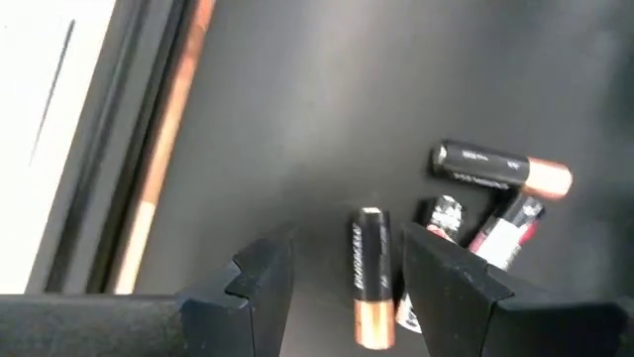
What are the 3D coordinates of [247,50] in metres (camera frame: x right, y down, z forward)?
(-0.030, -0.055, 0.132)

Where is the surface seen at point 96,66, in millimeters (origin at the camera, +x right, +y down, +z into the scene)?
(-77, -39, 109)

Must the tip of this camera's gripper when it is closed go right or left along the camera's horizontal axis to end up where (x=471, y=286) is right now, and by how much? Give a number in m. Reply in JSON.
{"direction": "right", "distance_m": 0.020}

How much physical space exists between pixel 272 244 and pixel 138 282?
74mm

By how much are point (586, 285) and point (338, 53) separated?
0.141m

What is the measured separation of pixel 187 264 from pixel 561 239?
15.3cm

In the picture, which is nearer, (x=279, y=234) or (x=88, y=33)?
(x=279, y=234)

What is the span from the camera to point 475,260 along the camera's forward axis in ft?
0.248

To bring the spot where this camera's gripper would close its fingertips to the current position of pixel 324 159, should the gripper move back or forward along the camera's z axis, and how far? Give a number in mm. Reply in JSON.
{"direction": "forward", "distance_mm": 21}

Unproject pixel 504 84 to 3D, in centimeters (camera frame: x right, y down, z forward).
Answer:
(7.9, -4.2, 13.6)

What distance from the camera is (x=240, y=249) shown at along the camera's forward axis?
0.126 m

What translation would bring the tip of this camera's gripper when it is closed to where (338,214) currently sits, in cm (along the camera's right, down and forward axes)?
(-0.3, -0.6, 1.9)

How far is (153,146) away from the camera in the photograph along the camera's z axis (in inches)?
4.85

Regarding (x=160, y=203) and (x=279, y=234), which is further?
(x=160, y=203)

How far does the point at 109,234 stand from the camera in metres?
0.112

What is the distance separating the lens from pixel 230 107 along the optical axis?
0.428 feet

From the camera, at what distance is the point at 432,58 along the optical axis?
136mm

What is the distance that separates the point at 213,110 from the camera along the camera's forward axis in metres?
0.130

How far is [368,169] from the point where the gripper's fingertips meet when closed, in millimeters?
34

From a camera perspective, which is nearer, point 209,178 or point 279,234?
point 279,234

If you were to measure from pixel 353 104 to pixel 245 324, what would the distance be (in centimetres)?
10.0

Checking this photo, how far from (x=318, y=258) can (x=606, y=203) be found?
0.124 meters

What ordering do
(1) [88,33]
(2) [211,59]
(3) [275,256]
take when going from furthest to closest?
(2) [211,59] → (1) [88,33] → (3) [275,256]

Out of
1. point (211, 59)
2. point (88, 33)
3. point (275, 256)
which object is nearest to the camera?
point (275, 256)

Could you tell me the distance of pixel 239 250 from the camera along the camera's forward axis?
126 mm

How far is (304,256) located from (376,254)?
29 mm

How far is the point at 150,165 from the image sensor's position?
0.123 m
